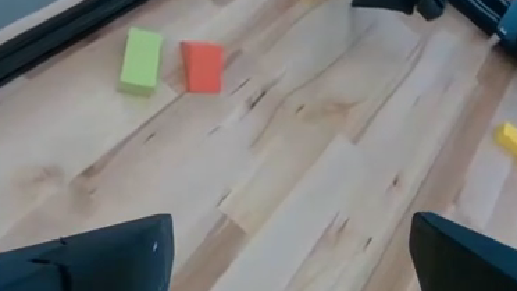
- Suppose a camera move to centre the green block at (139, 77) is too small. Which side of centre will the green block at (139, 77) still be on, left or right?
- Left
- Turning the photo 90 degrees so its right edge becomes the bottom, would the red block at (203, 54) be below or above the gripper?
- Above
